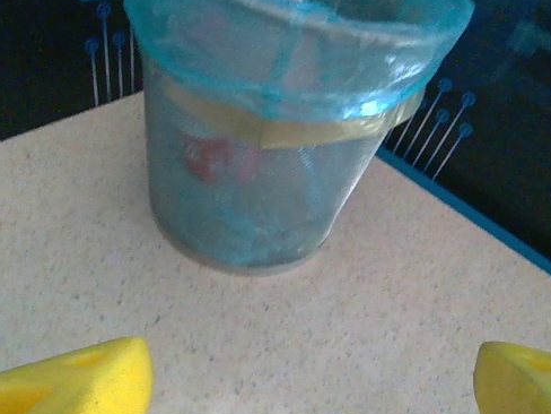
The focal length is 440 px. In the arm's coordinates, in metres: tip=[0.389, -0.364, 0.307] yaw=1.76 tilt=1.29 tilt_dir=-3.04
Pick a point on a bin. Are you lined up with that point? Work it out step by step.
Bin: pixel (283, 103)
Where the gripper would land if lowered vertically: below the picture
Error right in the picture ≈ -0.002 m
Error up in the picture ≈ 0.200 m
Picture right, in the arm's axes = (cos(yaw), sin(yaw)) = (cos(1.76), sin(1.76)) = (-0.188, 0.982)
Picture up, in the arm's axes = (-sin(yaw), cos(yaw)) = (-0.982, -0.188)
Move = error right × picture right + error up × picture up = -0.002 × (-0.188, 0.982) + 0.200 × (-0.982, -0.188) = (-0.196, -0.040) m
New position = tip + move = (0.389, -0.364) + (-0.196, -0.040) = (0.193, -0.404) m
Length of the move = √((-0.196)² + (-0.040)²) = 0.200 m
Lined up (within 0.02 m)? 0.200 ≥ 0.02, so no
